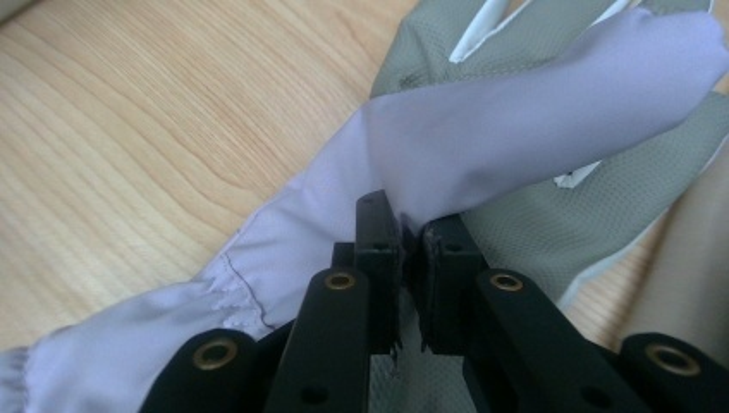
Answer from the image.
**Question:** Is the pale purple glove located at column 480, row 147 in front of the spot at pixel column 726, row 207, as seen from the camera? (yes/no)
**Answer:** Yes

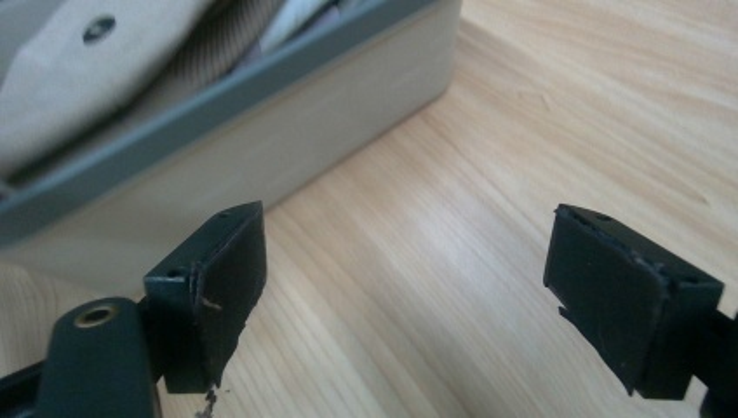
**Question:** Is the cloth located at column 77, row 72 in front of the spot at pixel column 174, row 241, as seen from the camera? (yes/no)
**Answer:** Yes

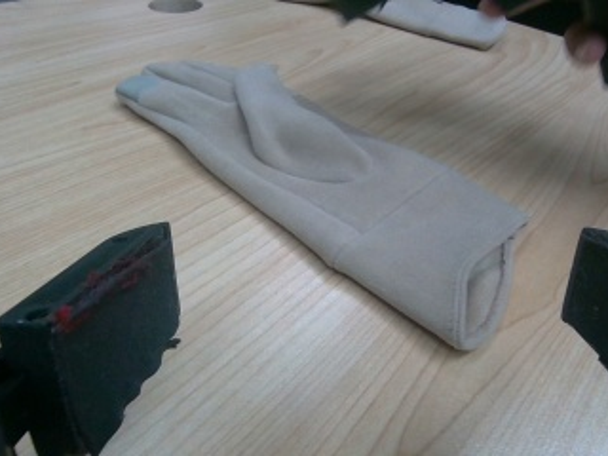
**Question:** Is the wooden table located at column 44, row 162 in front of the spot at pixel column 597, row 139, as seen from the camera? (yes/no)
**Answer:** Yes

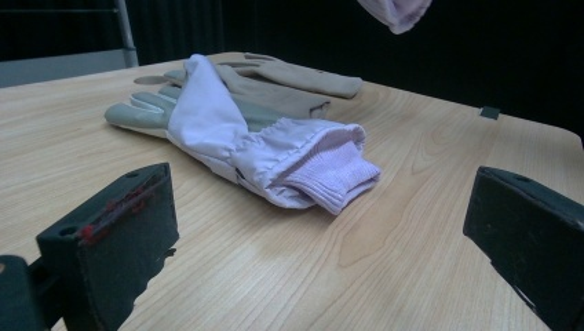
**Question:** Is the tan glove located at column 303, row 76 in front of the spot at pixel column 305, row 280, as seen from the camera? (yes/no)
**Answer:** No

